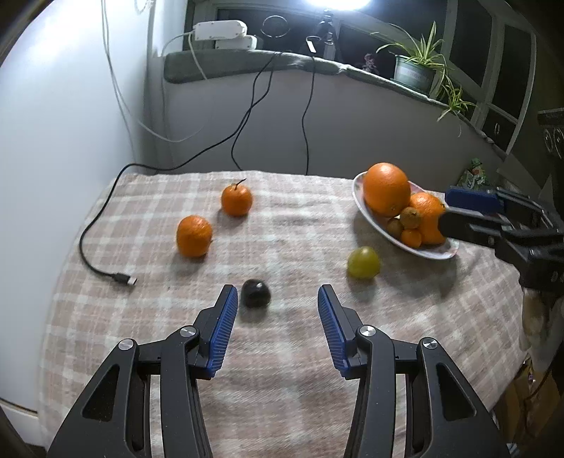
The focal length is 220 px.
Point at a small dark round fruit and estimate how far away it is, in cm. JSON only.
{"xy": [255, 293], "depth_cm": 17.0}
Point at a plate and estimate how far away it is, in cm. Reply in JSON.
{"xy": [447, 250], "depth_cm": 21.8}
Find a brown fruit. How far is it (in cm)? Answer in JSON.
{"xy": [410, 217], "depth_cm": 21.5}
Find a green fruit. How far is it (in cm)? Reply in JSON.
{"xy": [363, 264], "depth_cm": 19.3}
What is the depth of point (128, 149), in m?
0.348
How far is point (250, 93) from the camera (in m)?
0.439
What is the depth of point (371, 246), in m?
0.245
